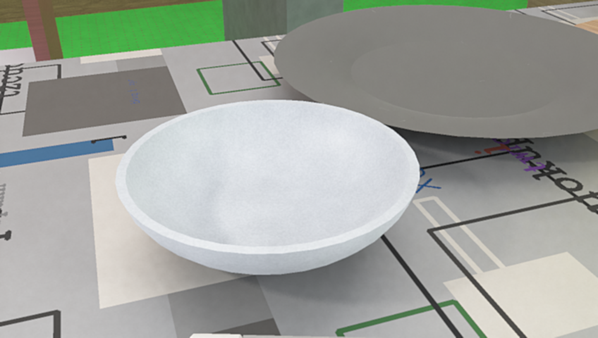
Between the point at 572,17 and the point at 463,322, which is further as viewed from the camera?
the point at 572,17

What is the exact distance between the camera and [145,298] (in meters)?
0.174

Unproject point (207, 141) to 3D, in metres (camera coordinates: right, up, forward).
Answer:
(-0.035, 0.011, 0.228)

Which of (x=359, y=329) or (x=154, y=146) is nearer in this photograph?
(x=359, y=329)

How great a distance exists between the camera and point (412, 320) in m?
0.167

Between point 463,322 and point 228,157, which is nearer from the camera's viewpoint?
point 463,322

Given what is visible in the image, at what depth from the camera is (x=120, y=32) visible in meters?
3.209

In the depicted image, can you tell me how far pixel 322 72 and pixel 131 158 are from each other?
129 millimetres

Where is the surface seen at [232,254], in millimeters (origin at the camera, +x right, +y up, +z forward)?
(-17, -22, 155)

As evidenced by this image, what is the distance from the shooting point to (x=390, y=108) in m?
0.261

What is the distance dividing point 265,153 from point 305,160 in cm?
1.6

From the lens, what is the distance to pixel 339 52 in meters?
0.331

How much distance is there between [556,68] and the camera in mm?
317

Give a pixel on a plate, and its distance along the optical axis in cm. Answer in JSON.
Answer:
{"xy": [448, 70], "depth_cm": 31.9}

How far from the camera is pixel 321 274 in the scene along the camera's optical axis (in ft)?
0.602

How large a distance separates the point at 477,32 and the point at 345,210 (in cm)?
20.4

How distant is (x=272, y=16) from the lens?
5.848ft

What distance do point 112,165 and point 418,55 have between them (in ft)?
0.601
